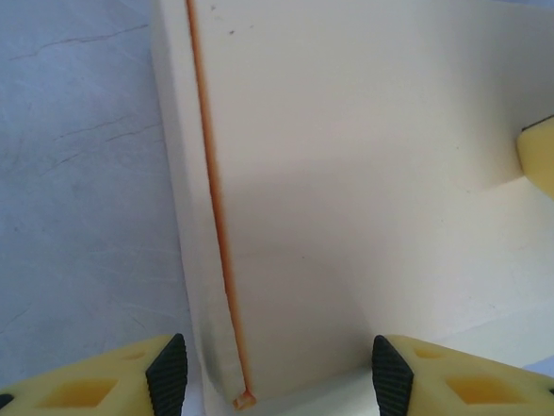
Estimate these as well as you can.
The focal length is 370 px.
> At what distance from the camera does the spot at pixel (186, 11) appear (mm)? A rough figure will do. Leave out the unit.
84
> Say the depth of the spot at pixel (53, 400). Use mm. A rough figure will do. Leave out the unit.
63
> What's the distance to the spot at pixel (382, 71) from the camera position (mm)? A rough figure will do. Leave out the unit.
103
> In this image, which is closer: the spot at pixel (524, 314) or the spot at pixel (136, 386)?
spot at pixel (136, 386)
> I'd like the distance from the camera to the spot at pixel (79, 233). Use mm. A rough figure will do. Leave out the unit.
106
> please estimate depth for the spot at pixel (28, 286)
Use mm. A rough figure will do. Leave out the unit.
100
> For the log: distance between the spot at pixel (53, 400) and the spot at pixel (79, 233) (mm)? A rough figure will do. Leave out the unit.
54
